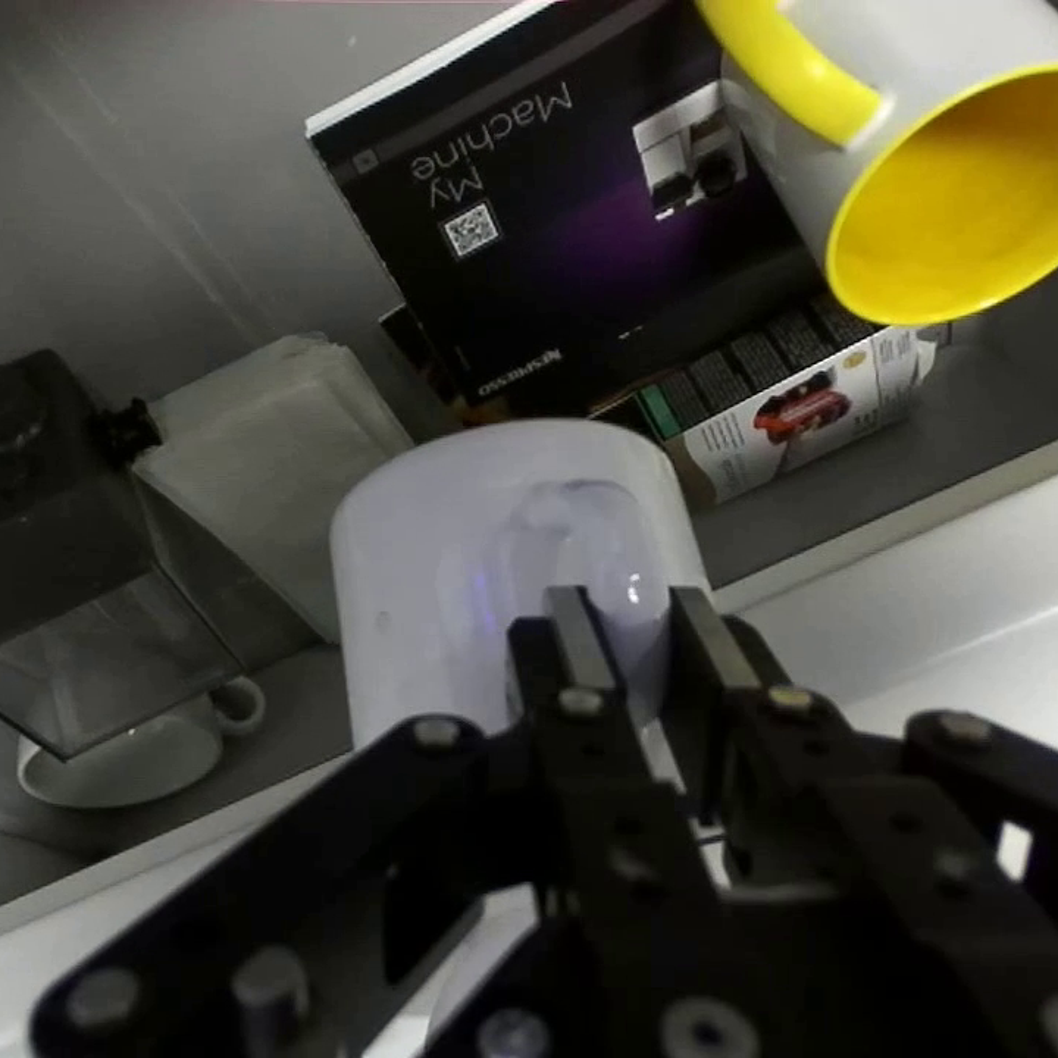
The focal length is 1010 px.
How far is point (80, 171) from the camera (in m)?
0.31
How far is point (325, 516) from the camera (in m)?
0.44
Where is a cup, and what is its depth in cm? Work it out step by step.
Location: (155, 758)
Endpoints: (23, 787), (263, 719)
Apparent size = √((263 − 23)² + (787 − 719)²) = 249 px
Physical size ≈ 12.0 cm
Depth = focal length × physical size / apparent size = 1010 × 12.0 / 249 = 48.7 cm
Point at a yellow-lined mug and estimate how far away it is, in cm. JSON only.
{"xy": [1023, 134], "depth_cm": 28.9}
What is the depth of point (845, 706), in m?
0.27
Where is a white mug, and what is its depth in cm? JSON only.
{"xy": [520, 509], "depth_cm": 18.2}
